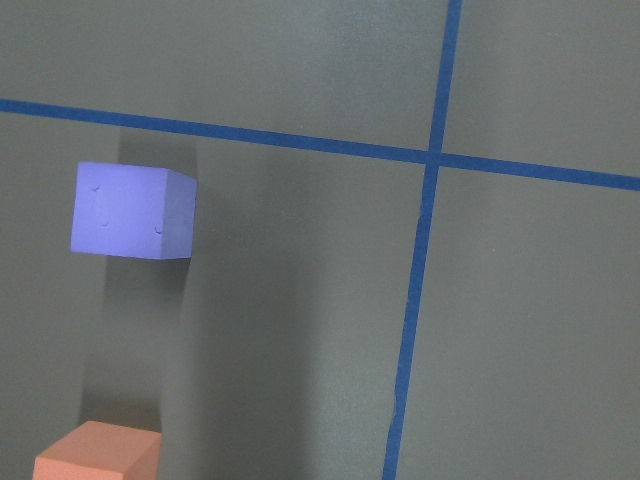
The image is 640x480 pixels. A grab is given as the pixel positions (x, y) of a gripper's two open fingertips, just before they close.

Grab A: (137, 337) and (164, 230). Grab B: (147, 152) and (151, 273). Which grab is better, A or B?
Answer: B

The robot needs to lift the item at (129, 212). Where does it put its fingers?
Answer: [[130, 266], [154, 158]]

